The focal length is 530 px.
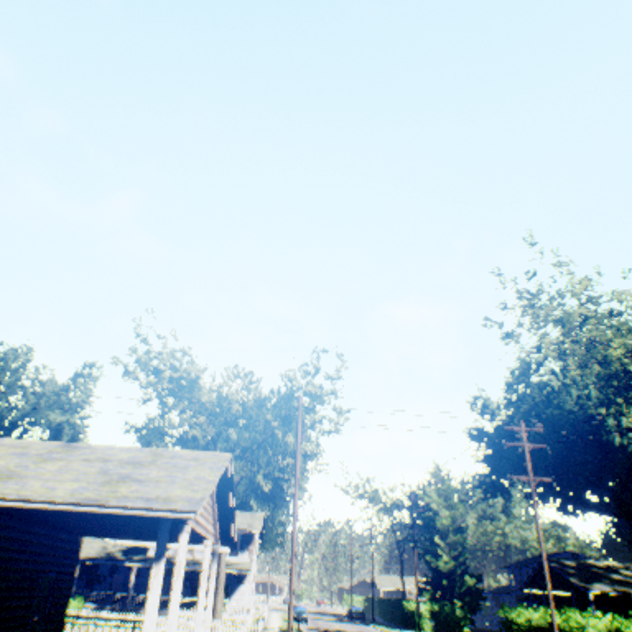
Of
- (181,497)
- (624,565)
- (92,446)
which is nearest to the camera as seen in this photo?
(181,497)

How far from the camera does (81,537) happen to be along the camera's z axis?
749 inches

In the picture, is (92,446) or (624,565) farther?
(624,565)

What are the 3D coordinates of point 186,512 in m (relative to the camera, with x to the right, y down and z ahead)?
(-2.50, 3.74, 10.02)

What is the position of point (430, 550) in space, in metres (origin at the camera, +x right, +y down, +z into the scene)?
(13.33, 28.34, 66.26)

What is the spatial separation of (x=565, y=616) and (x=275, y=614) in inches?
2052

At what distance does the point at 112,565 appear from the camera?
50.7 m

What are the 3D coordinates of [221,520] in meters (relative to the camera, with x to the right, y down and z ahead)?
(-3.42, 7.20, 18.62)

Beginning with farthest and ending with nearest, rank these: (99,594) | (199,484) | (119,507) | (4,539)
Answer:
1. (99,594)
2. (4,539)
3. (199,484)
4. (119,507)

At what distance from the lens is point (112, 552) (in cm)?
5203

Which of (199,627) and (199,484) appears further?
(199,627)

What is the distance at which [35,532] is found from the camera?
15.3 meters

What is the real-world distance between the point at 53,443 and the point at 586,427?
70522mm

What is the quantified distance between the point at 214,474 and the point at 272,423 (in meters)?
27.6

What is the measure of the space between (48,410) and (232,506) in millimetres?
71081

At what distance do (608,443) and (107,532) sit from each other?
194 ft

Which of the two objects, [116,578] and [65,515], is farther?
[116,578]

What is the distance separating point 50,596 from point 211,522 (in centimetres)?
566

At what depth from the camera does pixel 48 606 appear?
1659 cm

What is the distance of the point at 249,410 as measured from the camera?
41.5 m

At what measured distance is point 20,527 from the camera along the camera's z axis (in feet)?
47.2

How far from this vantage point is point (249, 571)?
1850 inches

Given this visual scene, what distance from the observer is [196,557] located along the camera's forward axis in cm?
5166
